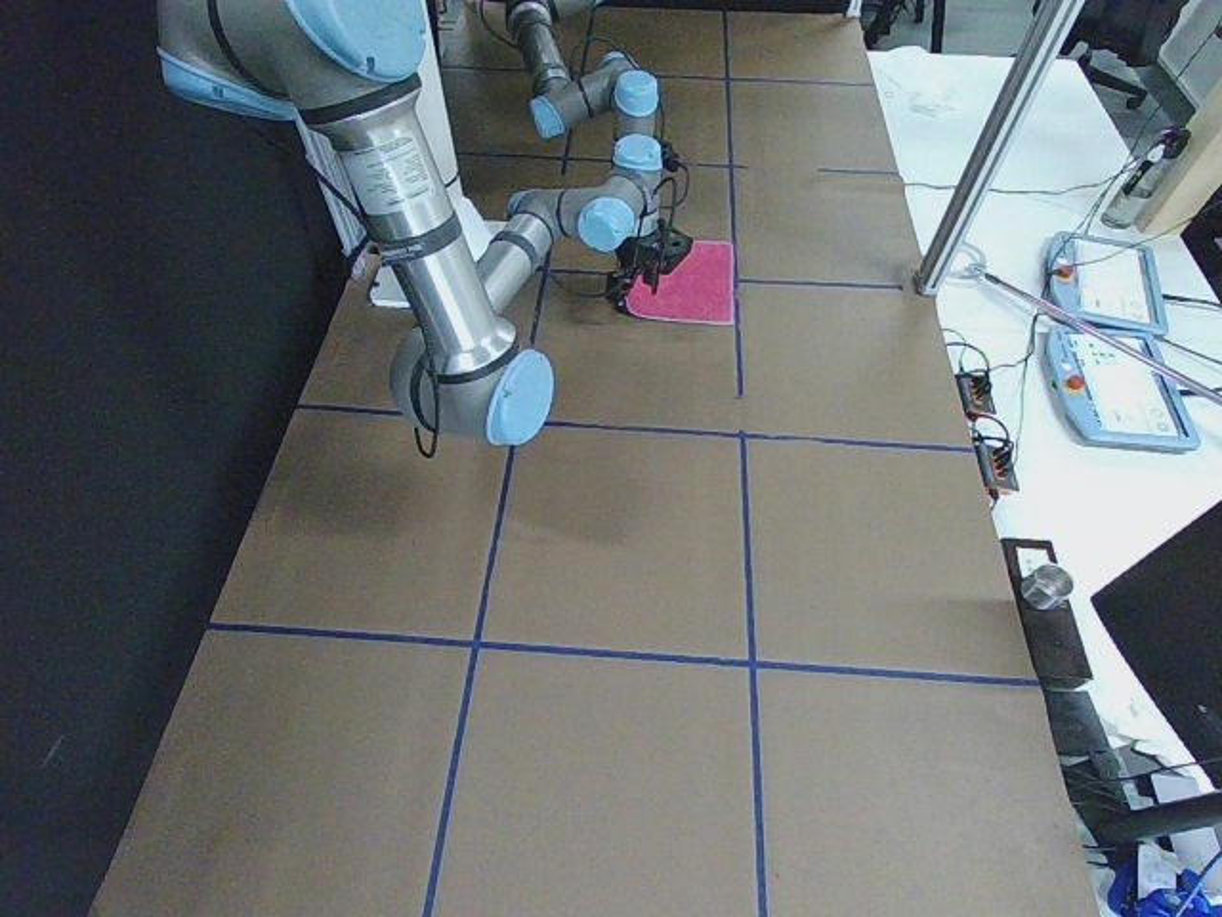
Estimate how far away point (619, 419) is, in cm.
125.5
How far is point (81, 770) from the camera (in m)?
0.941
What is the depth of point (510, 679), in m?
0.995
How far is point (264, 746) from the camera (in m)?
0.942
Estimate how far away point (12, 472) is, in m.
0.768
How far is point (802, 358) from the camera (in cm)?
134.2
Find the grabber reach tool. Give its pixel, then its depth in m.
(967, 262), 1.626 m
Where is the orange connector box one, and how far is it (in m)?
(976, 390), 1.372 m
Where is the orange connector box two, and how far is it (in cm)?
(993, 453), 129.5 cm
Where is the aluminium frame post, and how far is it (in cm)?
(963, 209), 126.3 cm
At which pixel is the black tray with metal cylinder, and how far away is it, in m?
(1054, 635), 1.066 m
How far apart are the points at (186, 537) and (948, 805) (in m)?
1.187
